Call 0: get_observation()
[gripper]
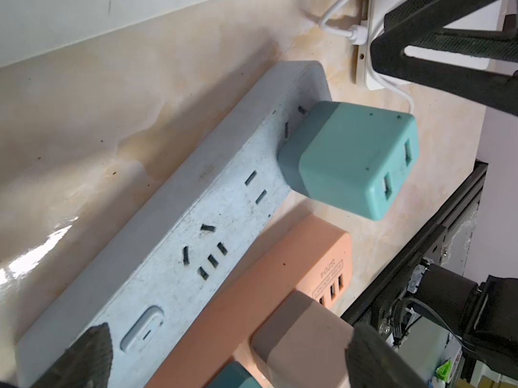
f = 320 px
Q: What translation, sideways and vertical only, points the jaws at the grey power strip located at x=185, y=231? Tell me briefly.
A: 0.6 inches left and 0.4 inches up, then it's aligned.
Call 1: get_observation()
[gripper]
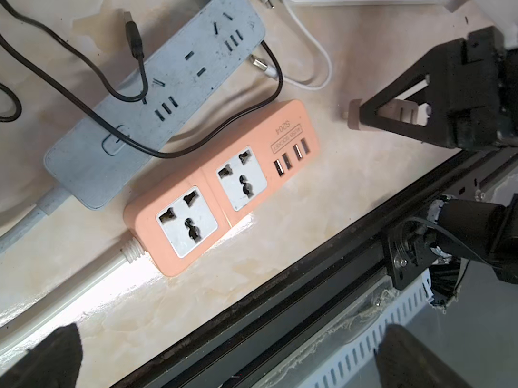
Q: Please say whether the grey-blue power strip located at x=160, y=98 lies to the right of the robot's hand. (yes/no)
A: No
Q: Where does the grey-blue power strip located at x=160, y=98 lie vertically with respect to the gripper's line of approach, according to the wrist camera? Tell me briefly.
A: Offset is 1.3 inches up.
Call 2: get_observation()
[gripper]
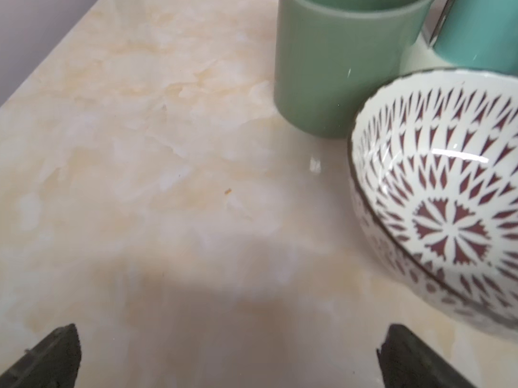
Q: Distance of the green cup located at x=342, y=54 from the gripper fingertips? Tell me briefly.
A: I estimate 5.4 inches.
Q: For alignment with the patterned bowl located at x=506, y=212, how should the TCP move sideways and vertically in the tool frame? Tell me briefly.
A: Just 5.1 inches right and 0.2 inches up.
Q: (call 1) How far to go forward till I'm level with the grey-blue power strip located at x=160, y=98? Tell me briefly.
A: Approx. 5.4 inches.
